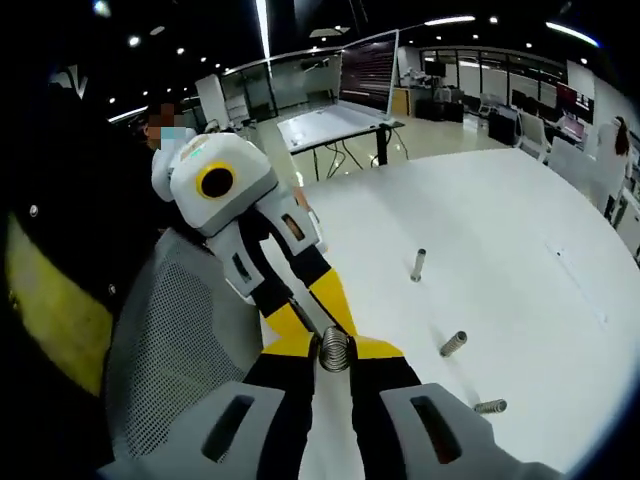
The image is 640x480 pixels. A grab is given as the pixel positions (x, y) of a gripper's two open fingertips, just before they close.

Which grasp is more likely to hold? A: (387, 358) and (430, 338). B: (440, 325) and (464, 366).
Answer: B

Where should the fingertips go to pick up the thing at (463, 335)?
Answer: [[440, 336], [464, 353]]

